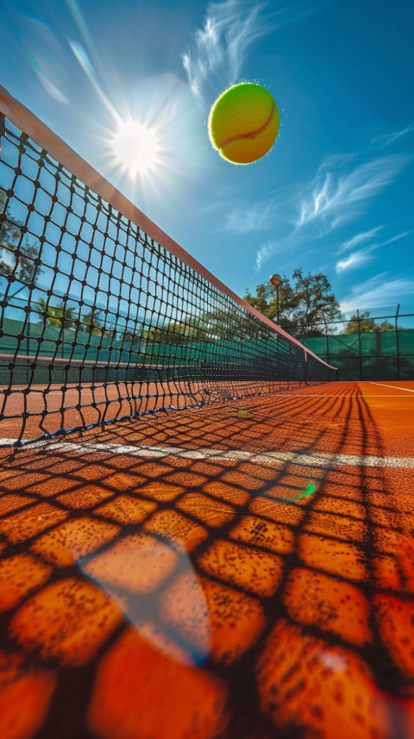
dist the surface at (228,106) to the surface at (5,125): 19 cm
depth at the tennis ball located at (243,122): 31 cm
point-to-point distance the surface at (253,119)–the surface at (249,94): 2 cm
sensor-to-surface at (253,119) distance: 31 cm
estimated depth of the surface at (228,106): 30 cm
the surface at (5,125) camera distance: 19 cm
